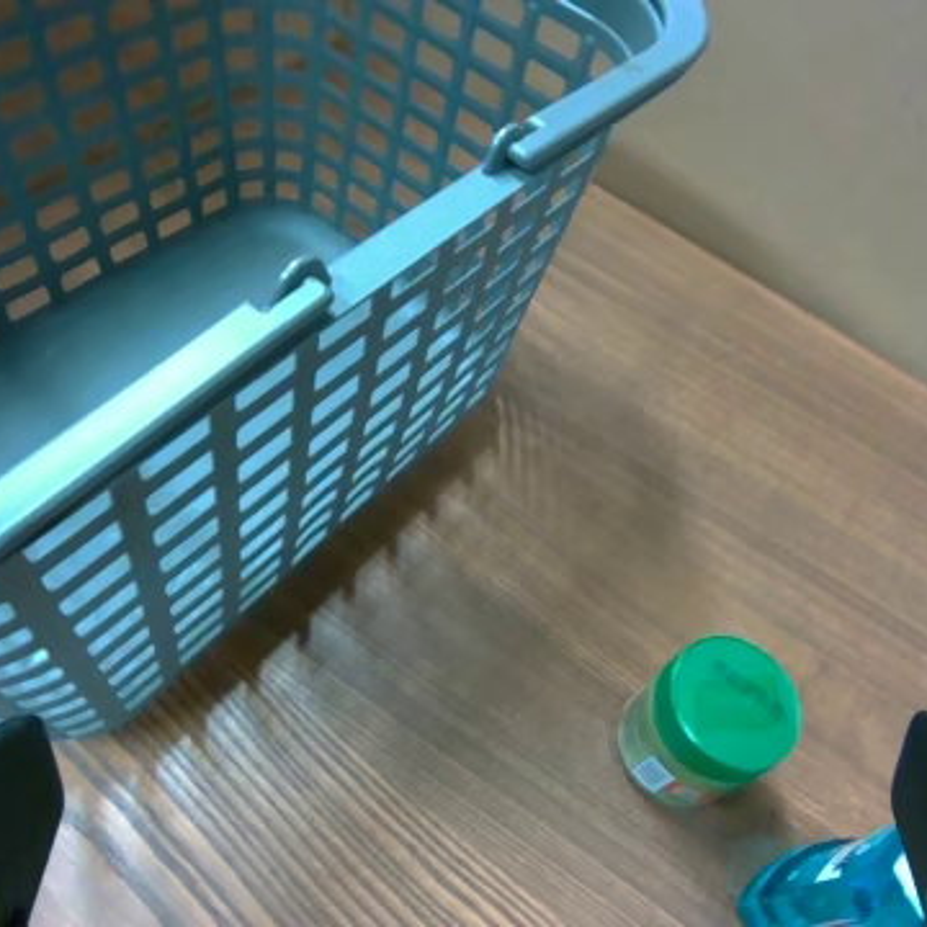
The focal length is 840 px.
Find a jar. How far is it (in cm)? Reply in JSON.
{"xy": [711, 724], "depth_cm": 38.5}
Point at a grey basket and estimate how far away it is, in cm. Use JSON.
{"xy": [104, 256], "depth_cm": 53.7}
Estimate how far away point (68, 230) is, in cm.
50.7
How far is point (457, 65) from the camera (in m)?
0.456
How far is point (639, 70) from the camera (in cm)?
31.5
